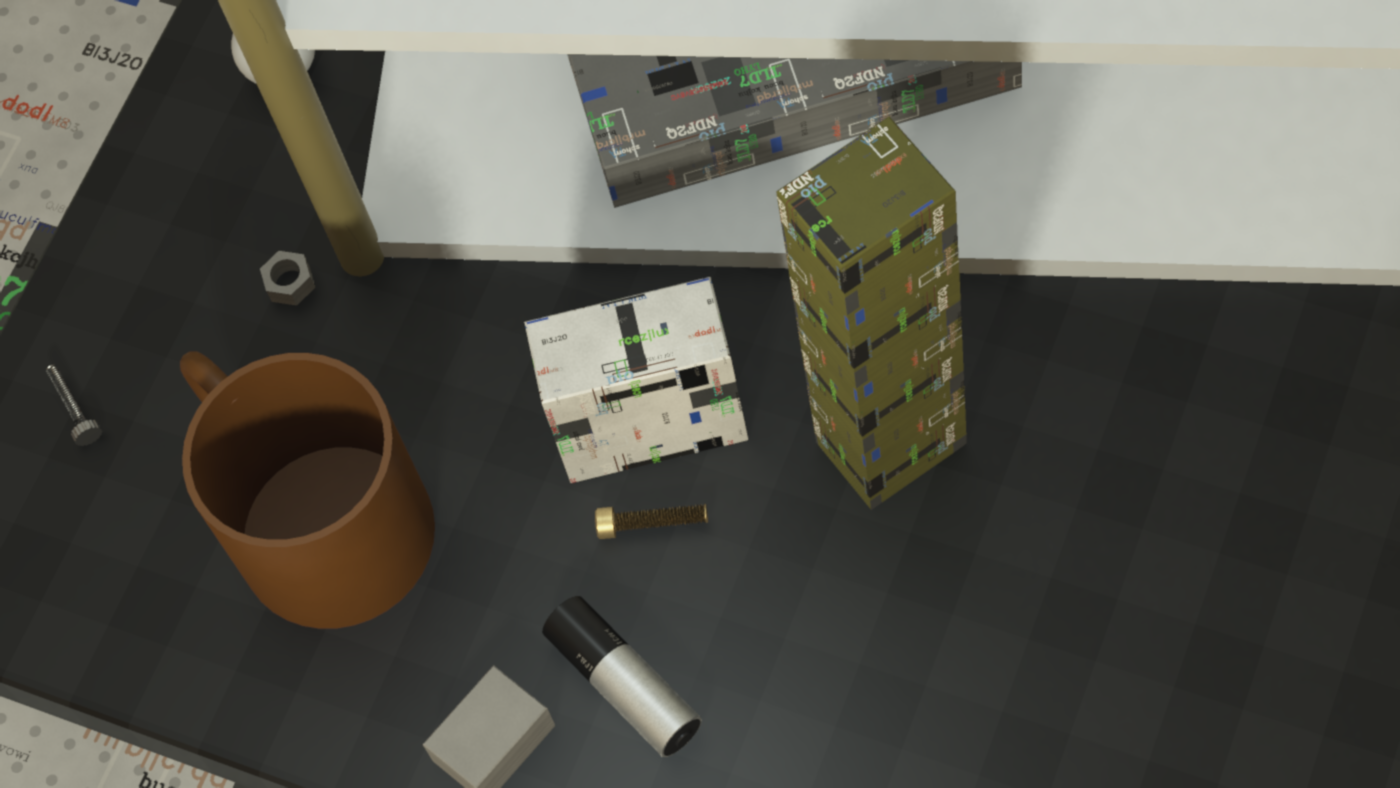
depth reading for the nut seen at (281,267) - 1174 millimeters
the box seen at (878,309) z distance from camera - 963 millimeters
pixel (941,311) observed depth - 997 millimeters
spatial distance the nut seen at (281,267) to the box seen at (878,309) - 319 millimeters
